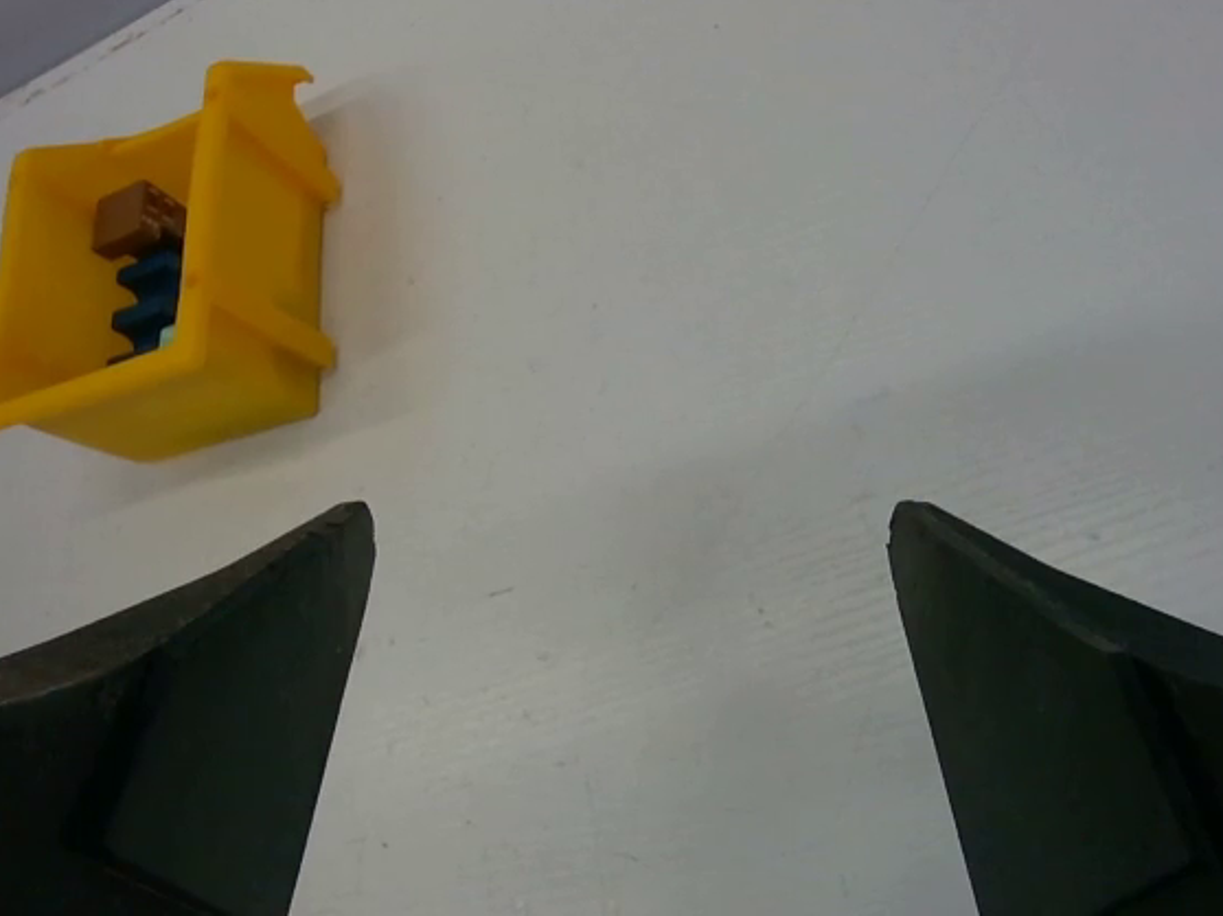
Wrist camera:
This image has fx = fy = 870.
> To pick up the yellow plastic bin at pixel (246, 356), how wide is it across in centimeters?
~13.5cm
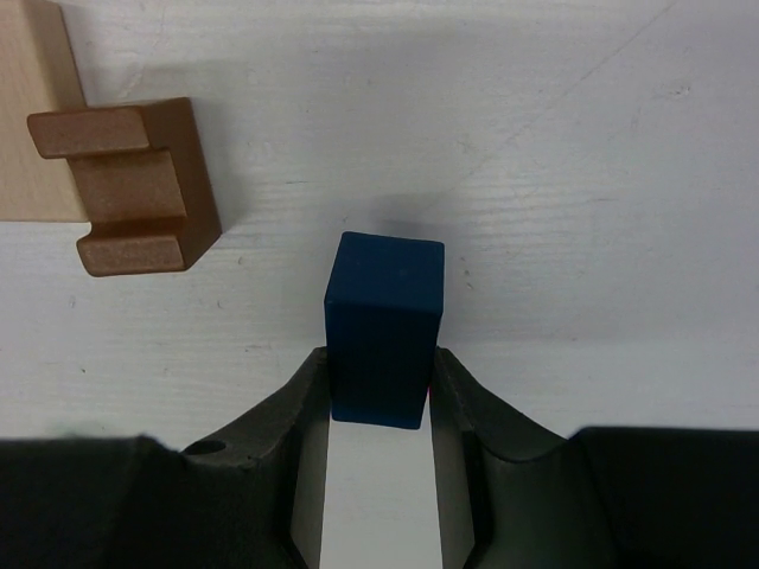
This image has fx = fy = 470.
> To pick up the blue block at pixel (383, 301), how wide is it across in centimeters?
~3.0cm
